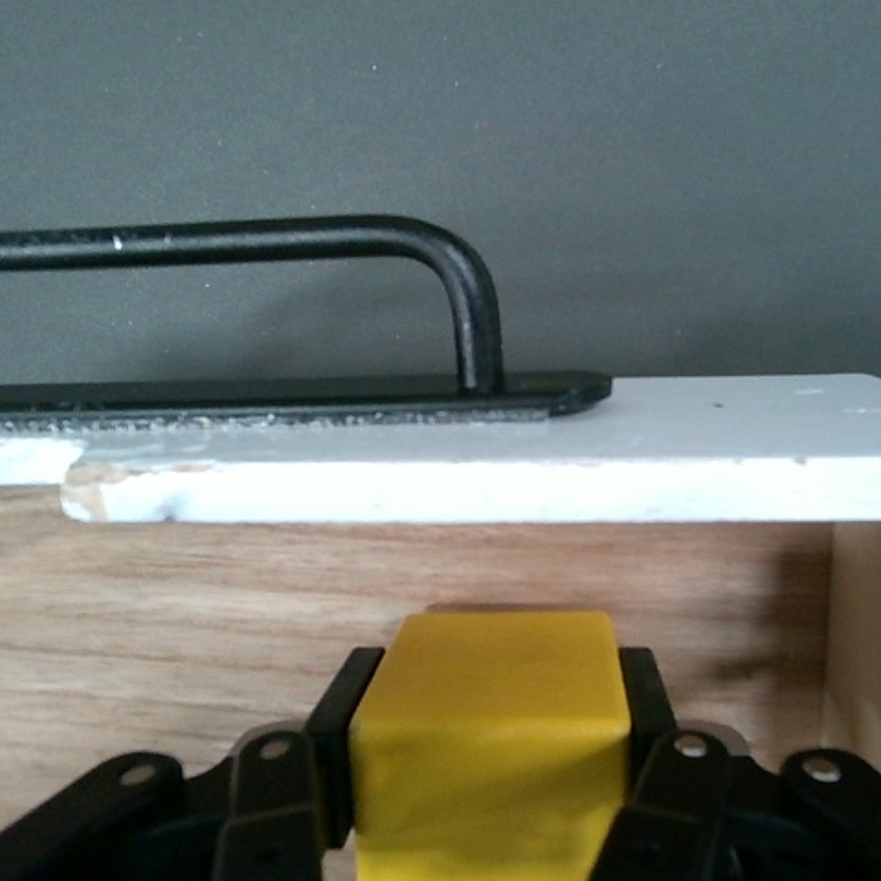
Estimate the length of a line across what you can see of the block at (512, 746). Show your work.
Actual size ≈ 4.6 cm
Opposite edges: (351, 746), (626, 746)
Size in the image = 626 − 351 = 275 px
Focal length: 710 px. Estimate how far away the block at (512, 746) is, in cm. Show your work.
Distance = focal length × actual size / size in the image = 710 × 4.6 / 275 = 11.9 cm
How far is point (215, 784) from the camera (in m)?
0.113
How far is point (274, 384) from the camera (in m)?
0.133
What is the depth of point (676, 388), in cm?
15.4
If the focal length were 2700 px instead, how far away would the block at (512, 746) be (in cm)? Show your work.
Distance = focal length × actual size / size in the image = 2700 × 4.6 / 275 = 45.2 cm
